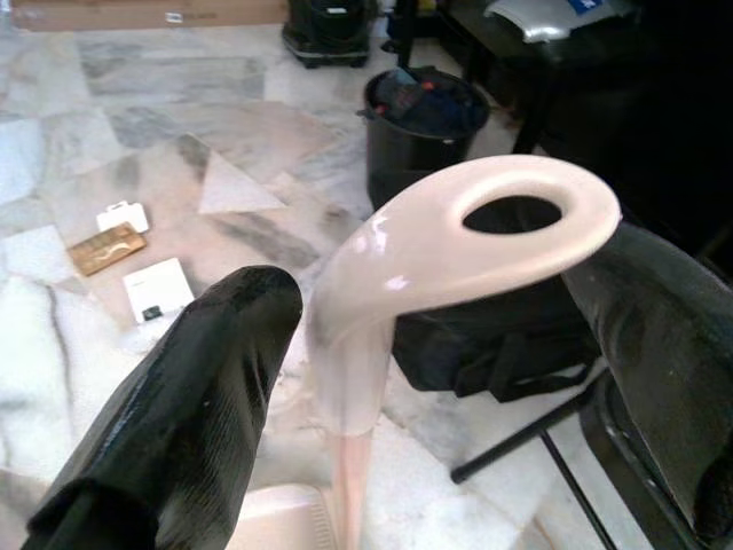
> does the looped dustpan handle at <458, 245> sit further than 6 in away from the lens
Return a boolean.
False
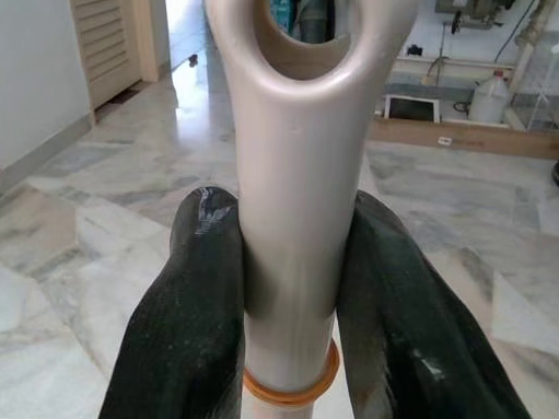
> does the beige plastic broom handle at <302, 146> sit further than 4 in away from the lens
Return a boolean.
False
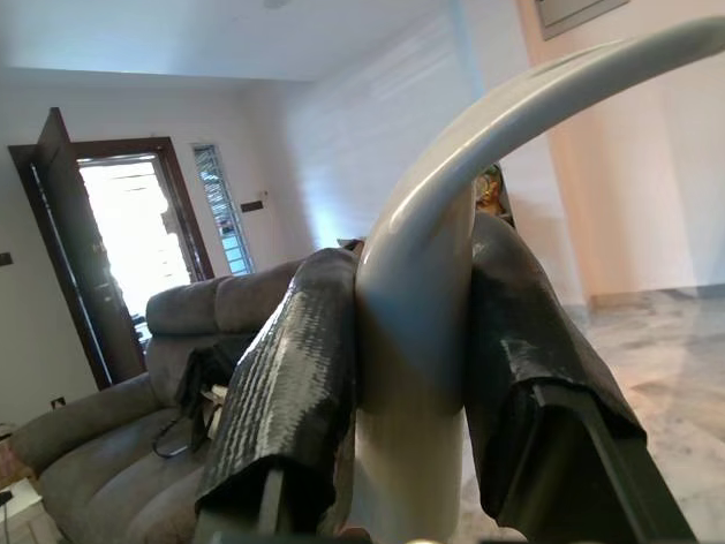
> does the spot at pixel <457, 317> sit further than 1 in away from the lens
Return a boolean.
True
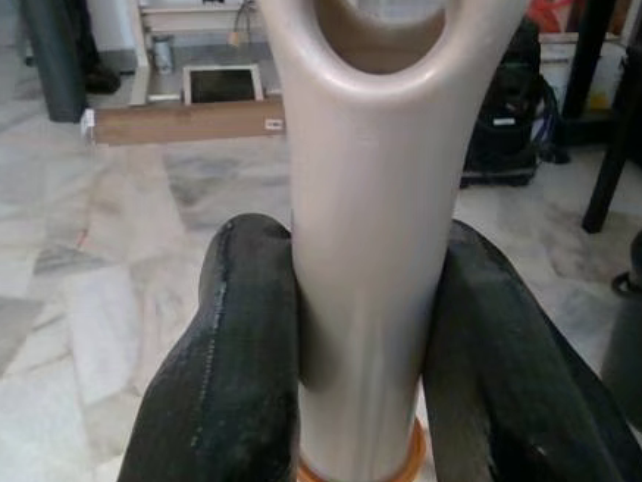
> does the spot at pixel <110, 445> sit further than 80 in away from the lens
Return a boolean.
False
